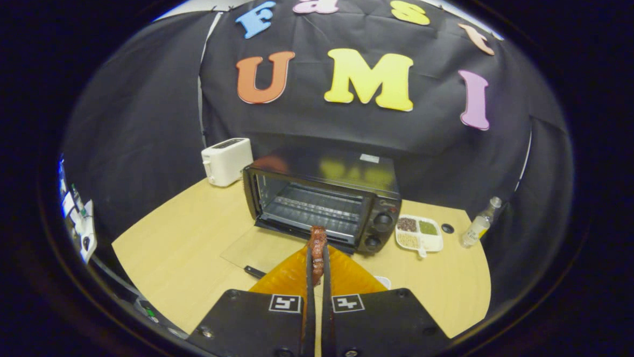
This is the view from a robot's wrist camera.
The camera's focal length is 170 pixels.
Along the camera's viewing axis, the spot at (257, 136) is 79.5 centimeters out.
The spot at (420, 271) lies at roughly 30.6 centimeters from the camera.
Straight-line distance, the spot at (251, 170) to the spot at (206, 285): 32.9 centimeters.
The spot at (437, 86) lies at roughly 47.0 centimeters from the camera.
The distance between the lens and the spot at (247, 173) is 36.9 centimeters.
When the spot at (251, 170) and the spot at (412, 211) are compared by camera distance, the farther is the spot at (412, 211).
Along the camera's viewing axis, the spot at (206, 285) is 24.7 centimeters out.
